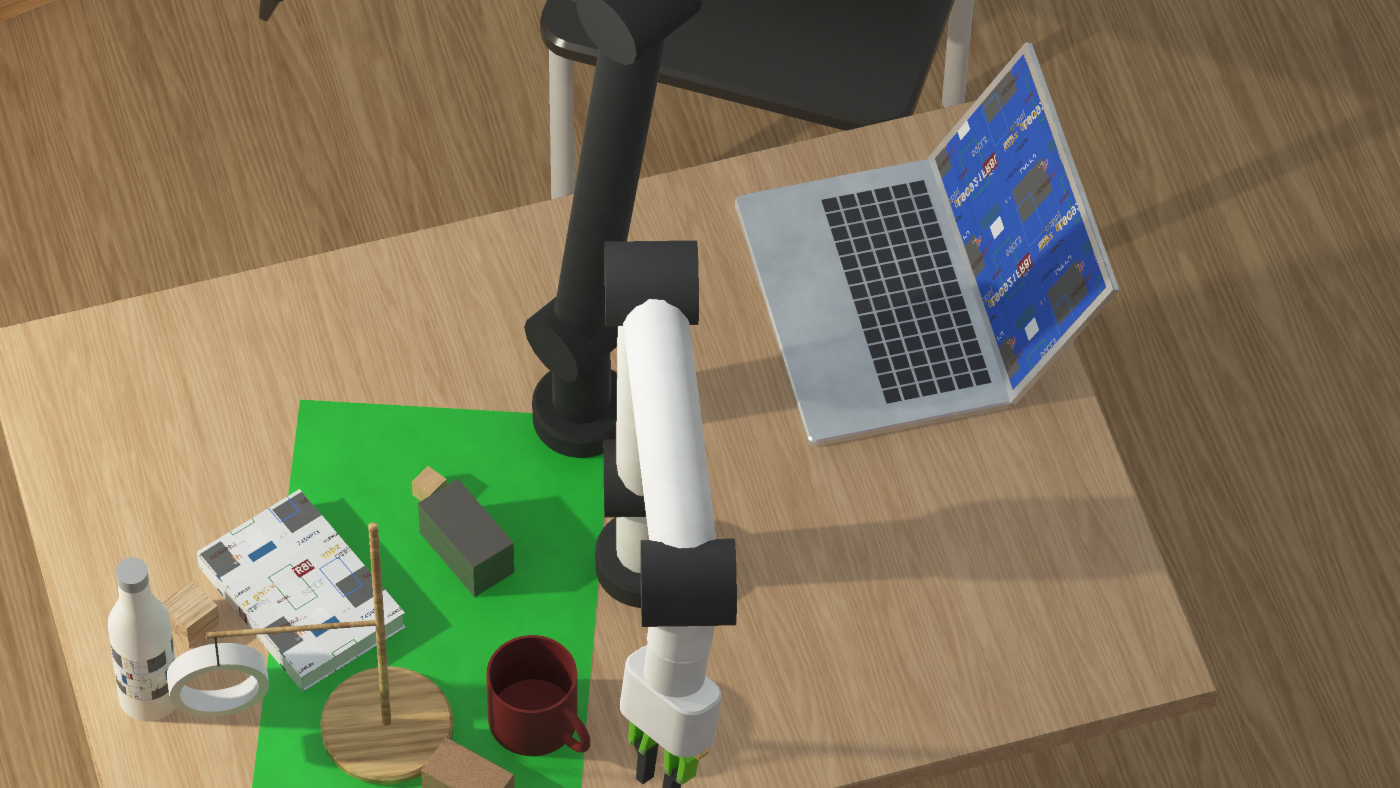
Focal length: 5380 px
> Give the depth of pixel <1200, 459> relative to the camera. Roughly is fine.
Around 21 feet.
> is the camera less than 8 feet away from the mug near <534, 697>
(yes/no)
no
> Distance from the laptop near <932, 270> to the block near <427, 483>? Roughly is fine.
Roughly 2 feet in a straight line.
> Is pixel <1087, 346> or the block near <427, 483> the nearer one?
I'd say the block near <427, 483>.
